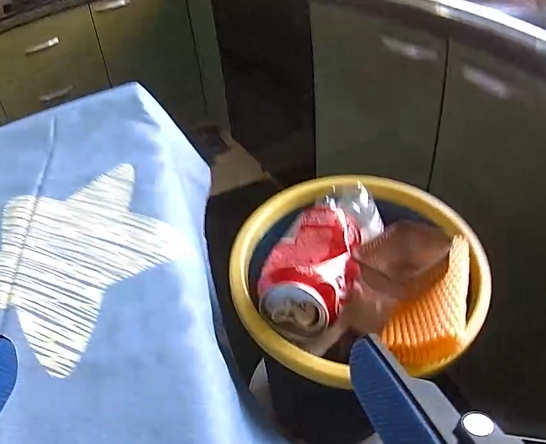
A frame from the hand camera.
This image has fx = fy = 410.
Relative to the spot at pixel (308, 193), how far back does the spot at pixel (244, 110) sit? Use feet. 3.3 ft
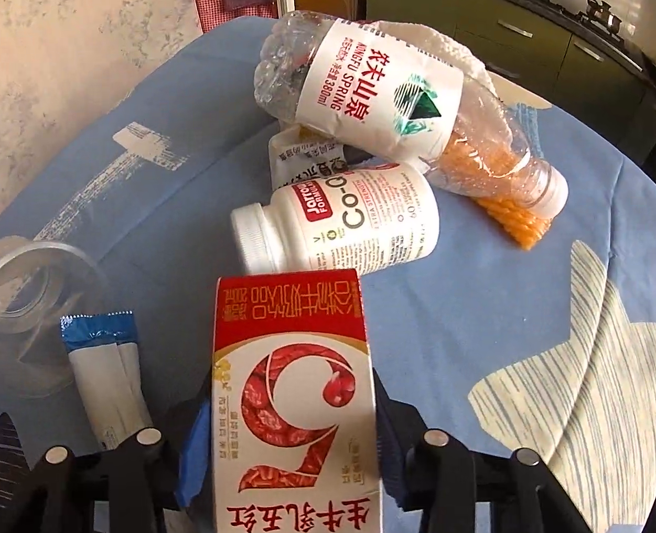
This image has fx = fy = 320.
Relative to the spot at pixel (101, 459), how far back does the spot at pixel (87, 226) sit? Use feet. 0.4 ft
